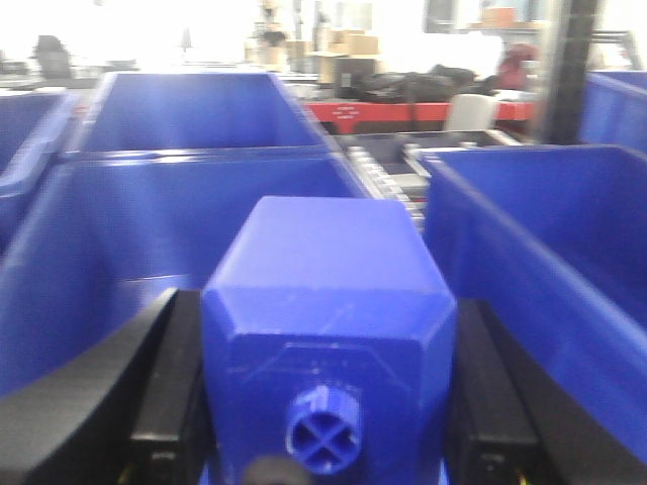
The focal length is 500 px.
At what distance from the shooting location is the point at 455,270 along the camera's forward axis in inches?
23.72

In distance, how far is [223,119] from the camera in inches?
40.17

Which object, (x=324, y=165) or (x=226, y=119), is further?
(x=226, y=119)

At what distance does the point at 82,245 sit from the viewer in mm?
576

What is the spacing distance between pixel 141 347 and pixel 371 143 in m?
1.129

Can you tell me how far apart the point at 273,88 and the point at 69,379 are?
96.2 centimetres

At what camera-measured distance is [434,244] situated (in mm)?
651

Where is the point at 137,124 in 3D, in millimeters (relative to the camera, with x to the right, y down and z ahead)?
(-336, -186, 980)

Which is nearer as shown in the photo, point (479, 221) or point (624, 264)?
point (479, 221)

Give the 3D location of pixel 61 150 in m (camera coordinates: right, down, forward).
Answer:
(-0.313, -0.088, 0.633)

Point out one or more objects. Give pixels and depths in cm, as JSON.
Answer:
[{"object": "squat blue block", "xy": [333, 253], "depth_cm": 9.9}]

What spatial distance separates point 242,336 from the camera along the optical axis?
0.078 m

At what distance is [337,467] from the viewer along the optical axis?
0.265 feet

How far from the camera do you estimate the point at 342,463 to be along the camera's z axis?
0.081m

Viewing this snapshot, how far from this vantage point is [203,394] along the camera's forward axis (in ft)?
0.292

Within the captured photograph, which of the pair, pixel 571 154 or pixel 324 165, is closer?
pixel 324 165

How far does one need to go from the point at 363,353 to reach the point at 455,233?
53.7 centimetres

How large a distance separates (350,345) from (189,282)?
60.6cm
